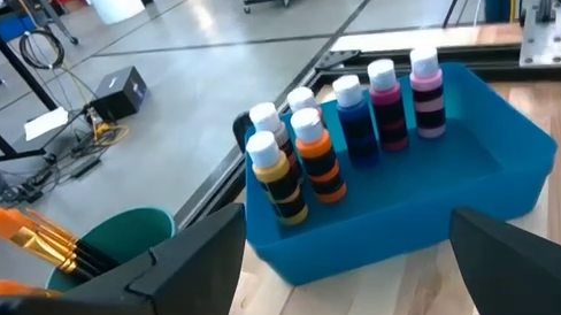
Depth check: which is nearer the camera, the point at (78, 164) or the point at (268, 36)? The point at (78, 164)
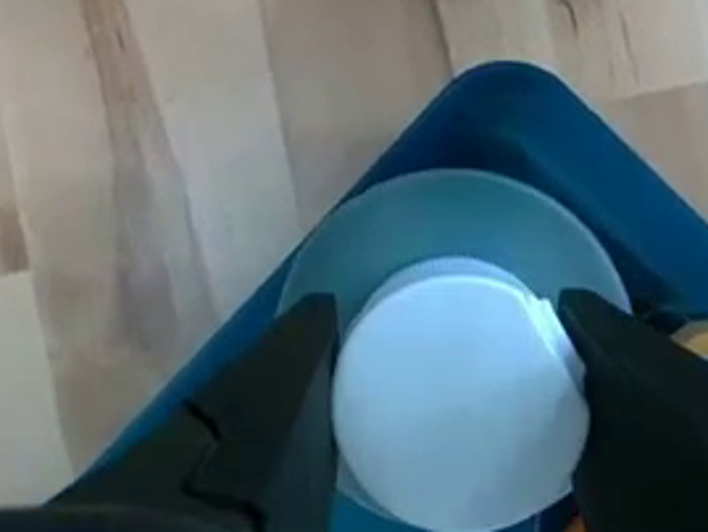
Depth check: which is nearer the camera, the point at (496, 32) or the point at (464, 183)? The point at (464, 183)
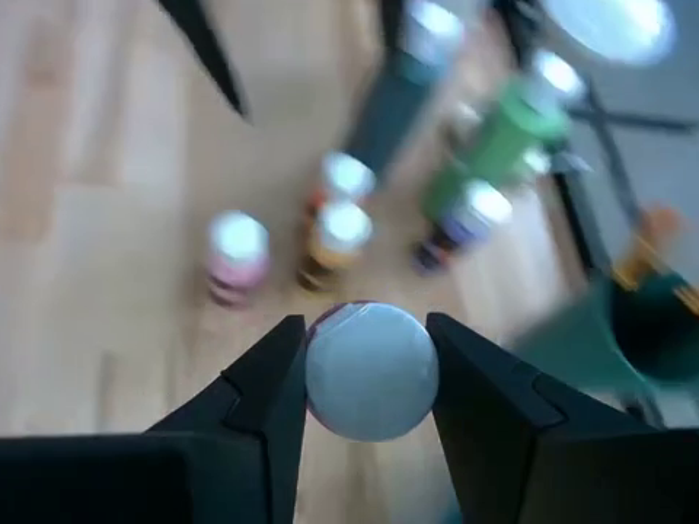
Depth check: which is nearer the camera, the point at (650, 270) or the point at (441, 418)? The point at (441, 418)
